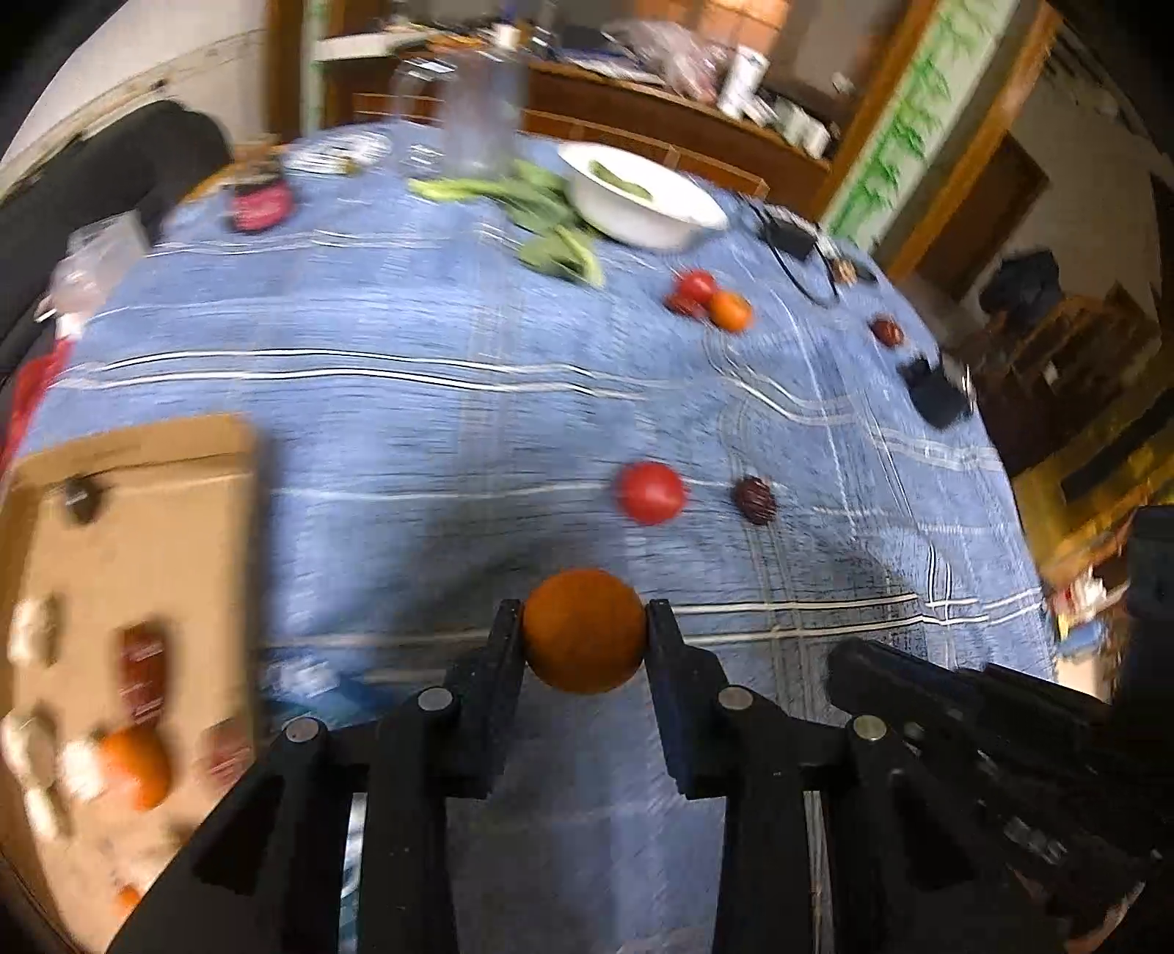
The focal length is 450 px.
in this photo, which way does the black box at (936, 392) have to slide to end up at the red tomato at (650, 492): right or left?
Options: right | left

left

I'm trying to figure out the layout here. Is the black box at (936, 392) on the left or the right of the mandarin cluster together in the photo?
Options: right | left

right

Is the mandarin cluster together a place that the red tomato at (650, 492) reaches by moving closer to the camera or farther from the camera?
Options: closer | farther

farther

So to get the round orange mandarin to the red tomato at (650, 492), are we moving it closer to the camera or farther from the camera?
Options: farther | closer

farther

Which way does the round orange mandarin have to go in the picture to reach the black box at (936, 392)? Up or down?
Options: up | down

up

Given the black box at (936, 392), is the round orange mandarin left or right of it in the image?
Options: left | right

left

